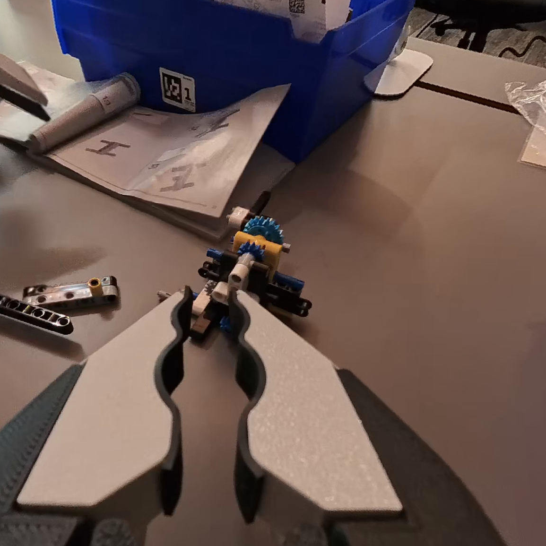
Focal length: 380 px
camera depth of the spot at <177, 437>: 7.0 cm.
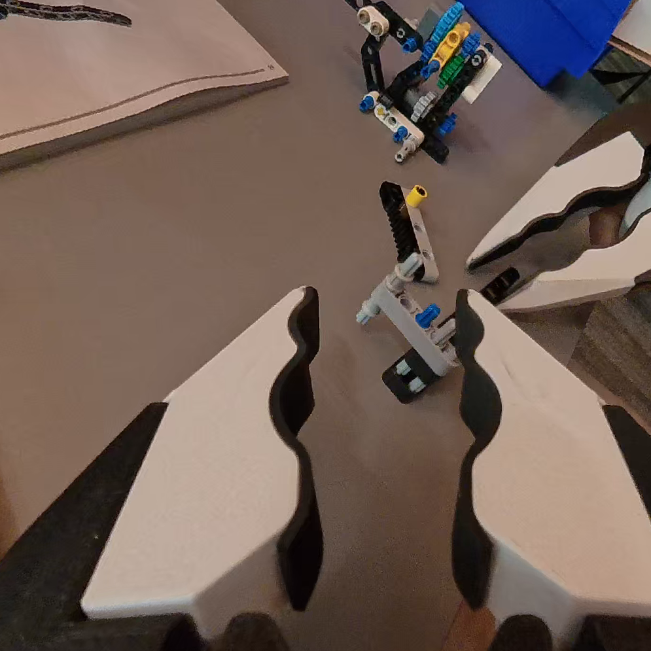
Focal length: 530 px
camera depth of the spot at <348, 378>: 19.1 cm.
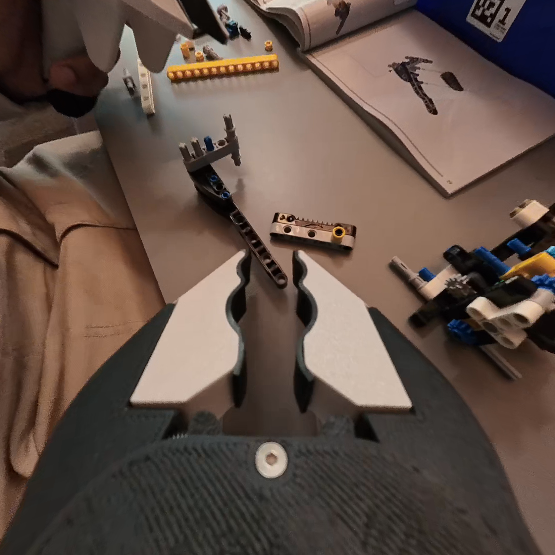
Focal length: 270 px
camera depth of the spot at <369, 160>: 20.4 cm.
